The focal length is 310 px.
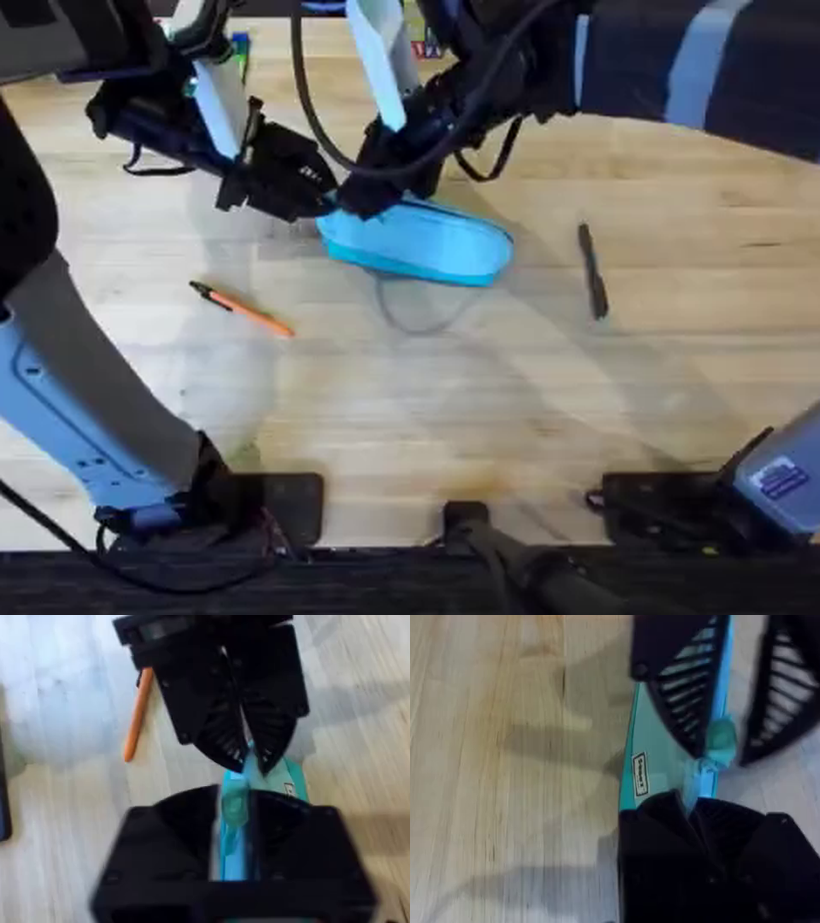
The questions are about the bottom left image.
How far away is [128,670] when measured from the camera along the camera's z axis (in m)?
0.363

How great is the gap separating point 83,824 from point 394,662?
14.13 inches

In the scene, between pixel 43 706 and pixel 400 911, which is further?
pixel 43 706

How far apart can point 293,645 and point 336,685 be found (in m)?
0.159

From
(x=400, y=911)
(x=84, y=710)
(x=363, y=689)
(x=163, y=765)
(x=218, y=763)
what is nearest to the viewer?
(x=218, y=763)

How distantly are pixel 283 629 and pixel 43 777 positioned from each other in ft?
1.059

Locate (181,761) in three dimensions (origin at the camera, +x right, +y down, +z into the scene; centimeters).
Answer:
(-2.4, -0.8, 33.1)

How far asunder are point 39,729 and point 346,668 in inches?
13.74

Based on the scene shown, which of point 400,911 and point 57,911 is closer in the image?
point 400,911

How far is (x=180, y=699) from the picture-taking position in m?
0.182

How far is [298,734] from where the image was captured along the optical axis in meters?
0.301

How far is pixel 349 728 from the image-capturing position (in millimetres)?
289

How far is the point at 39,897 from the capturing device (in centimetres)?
35.6

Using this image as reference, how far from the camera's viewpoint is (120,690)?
0.362 metres

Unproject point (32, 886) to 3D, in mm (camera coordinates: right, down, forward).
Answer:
(-188, 128, 360)

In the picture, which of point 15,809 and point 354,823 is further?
point 15,809

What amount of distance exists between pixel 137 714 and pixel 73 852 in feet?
0.537

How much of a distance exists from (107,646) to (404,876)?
389 mm

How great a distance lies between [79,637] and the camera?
1.268 ft

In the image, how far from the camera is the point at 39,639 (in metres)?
0.403

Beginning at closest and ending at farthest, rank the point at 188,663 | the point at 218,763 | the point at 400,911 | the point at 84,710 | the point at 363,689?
the point at 188,663 < the point at 218,763 < the point at 400,911 < the point at 363,689 < the point at 84,710

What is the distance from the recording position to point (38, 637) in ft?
1.325

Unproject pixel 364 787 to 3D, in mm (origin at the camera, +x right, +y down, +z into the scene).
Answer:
(147, 17, 278)
